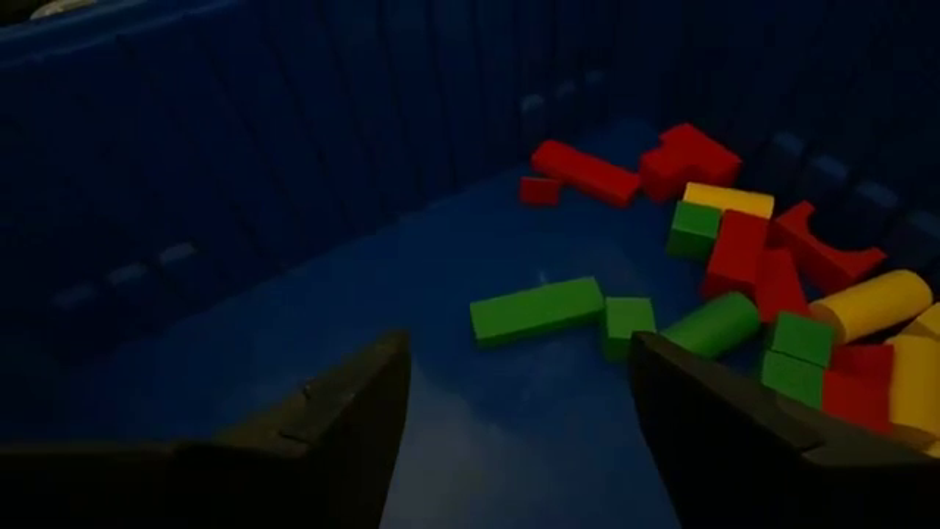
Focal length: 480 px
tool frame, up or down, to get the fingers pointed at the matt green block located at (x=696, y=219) Down.
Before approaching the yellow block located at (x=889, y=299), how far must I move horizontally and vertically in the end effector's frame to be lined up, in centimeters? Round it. Right by 24cm / down by 6cm.
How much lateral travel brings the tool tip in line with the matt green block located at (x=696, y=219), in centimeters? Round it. Right by 15cm.
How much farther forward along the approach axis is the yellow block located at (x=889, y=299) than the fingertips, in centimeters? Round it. 16cm.
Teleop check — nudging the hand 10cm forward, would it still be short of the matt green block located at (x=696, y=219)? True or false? True.
